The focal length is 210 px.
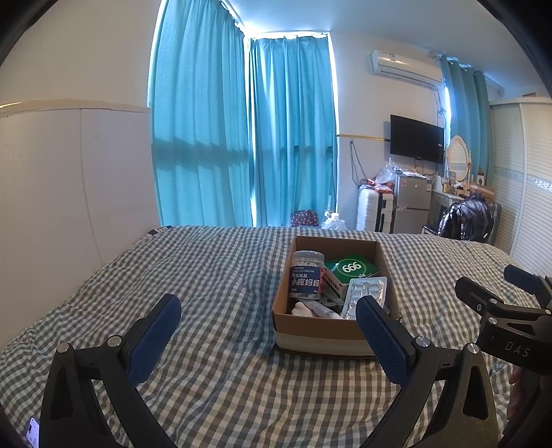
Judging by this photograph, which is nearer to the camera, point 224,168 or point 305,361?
point 305,361

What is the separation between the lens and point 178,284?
1.537 feet

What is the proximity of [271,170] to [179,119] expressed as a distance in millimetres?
1443

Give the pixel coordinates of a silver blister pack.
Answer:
[365,293]

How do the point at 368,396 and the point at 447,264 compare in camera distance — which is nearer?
the point at 368,396

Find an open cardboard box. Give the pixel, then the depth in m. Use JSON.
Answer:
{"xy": [318, 339], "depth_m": 0.275}

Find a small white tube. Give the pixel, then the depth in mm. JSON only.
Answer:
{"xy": [318, 310], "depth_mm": 324}

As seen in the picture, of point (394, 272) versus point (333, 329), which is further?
point (394, 272)

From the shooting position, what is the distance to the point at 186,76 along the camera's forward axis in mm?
864

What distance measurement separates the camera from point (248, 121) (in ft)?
6.56

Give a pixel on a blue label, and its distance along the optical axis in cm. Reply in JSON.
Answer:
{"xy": [305, 275], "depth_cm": 36.8}

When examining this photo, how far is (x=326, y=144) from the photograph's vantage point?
2111 millimetres

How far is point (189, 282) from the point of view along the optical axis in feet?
1.55

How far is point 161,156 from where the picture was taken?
0.84 m

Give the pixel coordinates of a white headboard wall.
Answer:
(69, 192)

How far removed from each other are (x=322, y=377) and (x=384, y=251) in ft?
1.39

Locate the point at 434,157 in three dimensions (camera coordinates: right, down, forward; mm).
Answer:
(1841, -867, 1678)

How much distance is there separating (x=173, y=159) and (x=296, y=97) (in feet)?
5.61

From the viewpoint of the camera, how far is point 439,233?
1092 mm

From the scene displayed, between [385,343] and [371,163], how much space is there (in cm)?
230.9

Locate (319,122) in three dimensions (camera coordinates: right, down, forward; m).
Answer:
(0.562, -1.219, 2.008)

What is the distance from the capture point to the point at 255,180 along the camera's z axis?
227.8 centimetres
